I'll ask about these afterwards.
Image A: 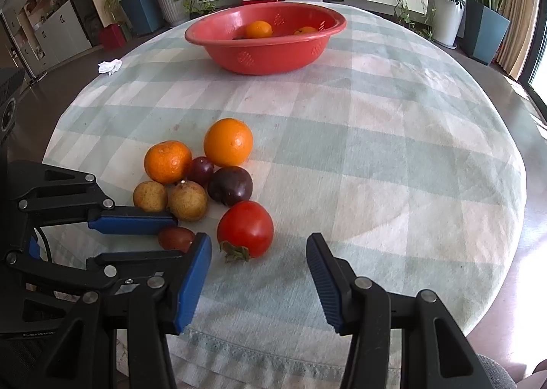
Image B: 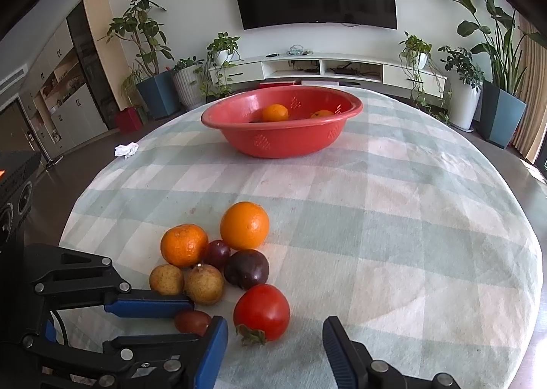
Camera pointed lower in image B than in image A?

no

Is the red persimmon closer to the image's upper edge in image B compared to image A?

no

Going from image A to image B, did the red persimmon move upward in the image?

no

